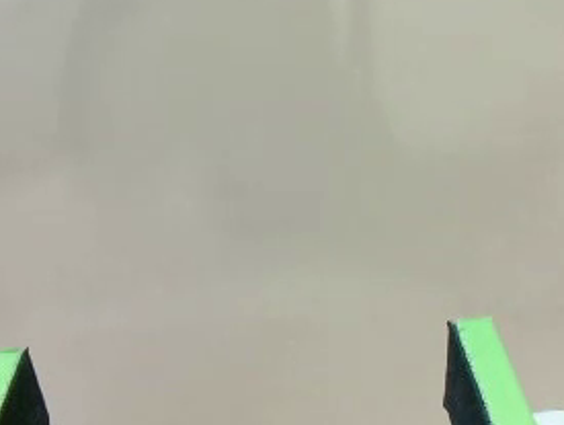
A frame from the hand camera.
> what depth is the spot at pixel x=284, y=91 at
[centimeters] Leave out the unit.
52.8
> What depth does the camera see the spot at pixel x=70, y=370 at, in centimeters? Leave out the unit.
46.3
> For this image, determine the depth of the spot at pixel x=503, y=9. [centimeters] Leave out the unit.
54.3
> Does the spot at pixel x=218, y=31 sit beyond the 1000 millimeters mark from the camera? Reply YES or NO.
NO
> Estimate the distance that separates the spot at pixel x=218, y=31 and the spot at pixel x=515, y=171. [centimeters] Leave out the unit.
24.2
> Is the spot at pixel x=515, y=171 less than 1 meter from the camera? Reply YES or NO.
YES
